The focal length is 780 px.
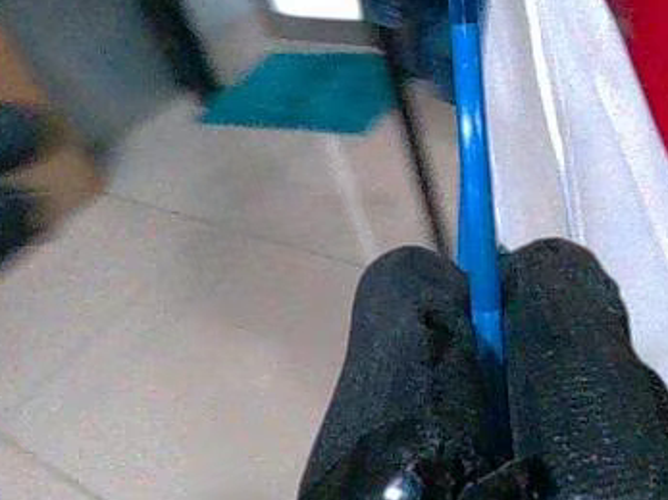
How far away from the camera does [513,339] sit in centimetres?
7.6

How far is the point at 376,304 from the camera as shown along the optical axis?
0.263 ft

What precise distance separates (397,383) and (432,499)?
1.2 centimetres

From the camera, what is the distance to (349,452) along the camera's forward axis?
63 mm

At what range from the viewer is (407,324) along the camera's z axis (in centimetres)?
7.5

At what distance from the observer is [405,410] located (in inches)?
2.52

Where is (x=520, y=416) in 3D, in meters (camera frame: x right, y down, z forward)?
(0.016, 0.014, 0.066)

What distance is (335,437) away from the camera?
67 millimetres

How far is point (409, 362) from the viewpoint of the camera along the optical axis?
6.9 centimetres

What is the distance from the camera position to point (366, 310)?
3.19 inches

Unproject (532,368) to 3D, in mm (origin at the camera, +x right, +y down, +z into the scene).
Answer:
(18, 11, 70)

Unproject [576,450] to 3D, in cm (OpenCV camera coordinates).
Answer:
(1.9, 1.6, 6.0)

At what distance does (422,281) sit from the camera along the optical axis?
82 millimetres
